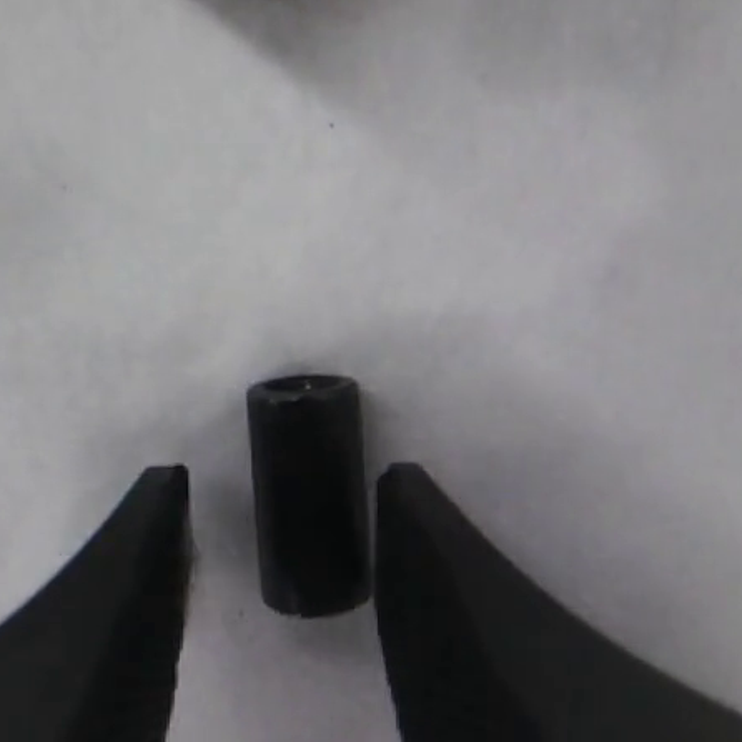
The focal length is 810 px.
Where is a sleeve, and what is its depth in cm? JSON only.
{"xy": [308, 494], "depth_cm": 12.2}
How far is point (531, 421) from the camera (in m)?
0.141
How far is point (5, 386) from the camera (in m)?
0.139
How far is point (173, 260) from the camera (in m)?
0.137
